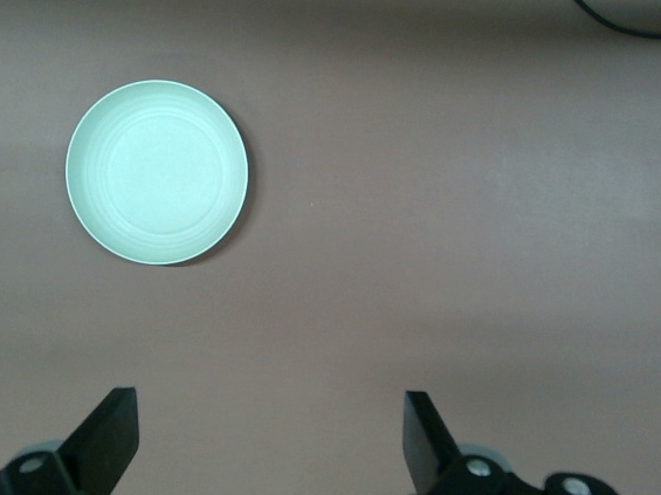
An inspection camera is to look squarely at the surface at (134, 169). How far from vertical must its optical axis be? 2°.
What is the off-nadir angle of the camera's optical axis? 4°.
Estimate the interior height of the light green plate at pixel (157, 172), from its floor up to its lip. 0.017 m.
